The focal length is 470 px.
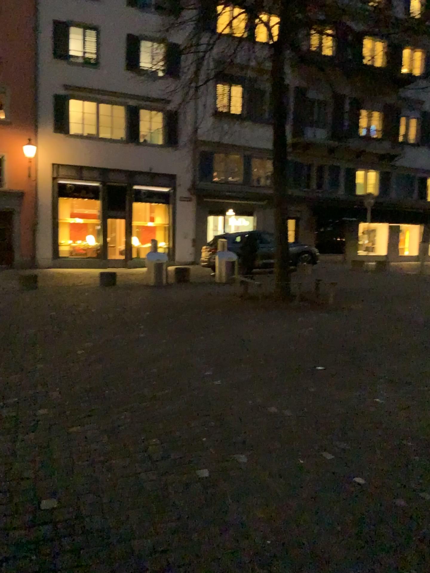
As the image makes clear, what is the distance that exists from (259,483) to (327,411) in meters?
1.18

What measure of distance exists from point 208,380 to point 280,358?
1072 millimetres

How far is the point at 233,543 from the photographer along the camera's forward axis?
79.1 inches

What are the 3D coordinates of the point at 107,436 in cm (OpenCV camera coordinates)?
(-67, 99, 299)

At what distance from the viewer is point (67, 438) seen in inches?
116

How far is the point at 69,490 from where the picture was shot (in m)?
2.38

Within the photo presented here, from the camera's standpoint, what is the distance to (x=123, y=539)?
79.9 inches

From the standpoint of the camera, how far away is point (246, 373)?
443cm

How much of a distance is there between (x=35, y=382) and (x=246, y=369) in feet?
6.24

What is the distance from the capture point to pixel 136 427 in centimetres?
314

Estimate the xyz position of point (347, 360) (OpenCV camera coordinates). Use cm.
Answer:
(138, 83, 493)

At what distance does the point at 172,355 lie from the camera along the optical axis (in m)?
4.95

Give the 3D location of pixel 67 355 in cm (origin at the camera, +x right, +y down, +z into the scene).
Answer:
(-148, 76, 477)

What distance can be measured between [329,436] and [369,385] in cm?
124

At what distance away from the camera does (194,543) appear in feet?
6.59

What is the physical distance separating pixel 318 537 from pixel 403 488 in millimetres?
679

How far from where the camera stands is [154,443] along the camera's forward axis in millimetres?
2904
